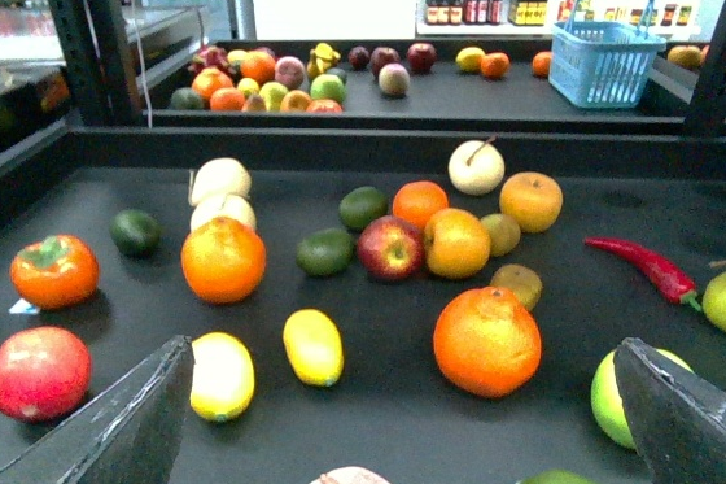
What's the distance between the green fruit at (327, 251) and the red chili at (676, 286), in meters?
The vector from the green fruit at (327, 251) to the red chili at (676, 286) has a length of 0.439 m.

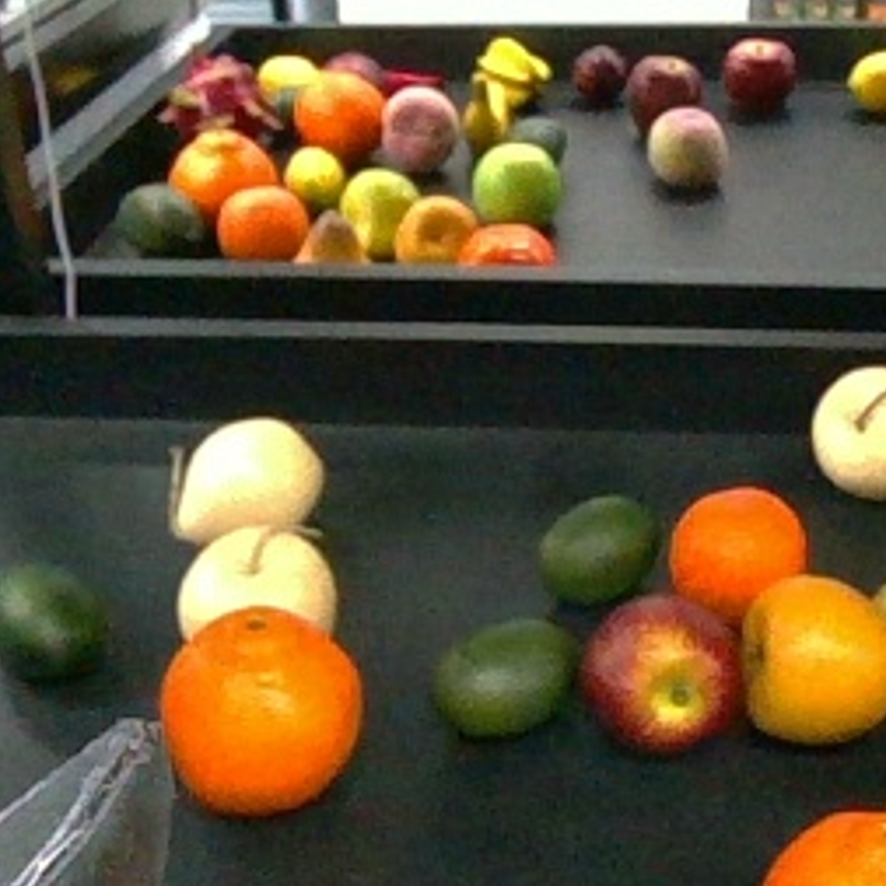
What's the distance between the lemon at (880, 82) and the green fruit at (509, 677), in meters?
The vector from the lemon at (880, 82) to the green fruit at (509, 677) has a length of 1.342 m.

